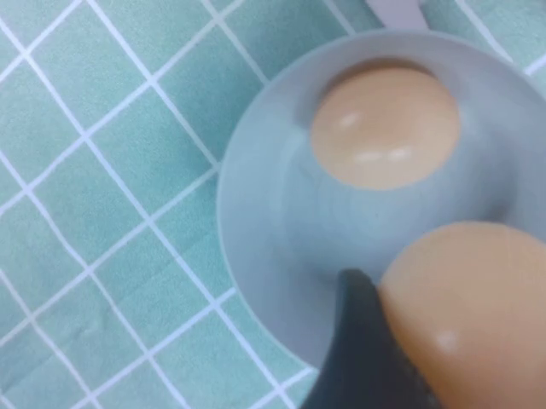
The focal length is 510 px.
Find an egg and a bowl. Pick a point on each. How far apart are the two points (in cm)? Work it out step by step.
Egg: pixel (478, 315), depth ≈ 9.3 cm
Bowl: pixel (255, 187), depth ≈ 20.6 cm
Offset across the image ≈ 5.0 cm
Depth offset = 20.6 - 9.3 = 11.3 cm
Distance = √(offset across the image² + depth offset²) = √(5.0² + 11.3²) = 12.4 cm
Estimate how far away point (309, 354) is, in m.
0.185
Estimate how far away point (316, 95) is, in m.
0.192
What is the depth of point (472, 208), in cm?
20.6
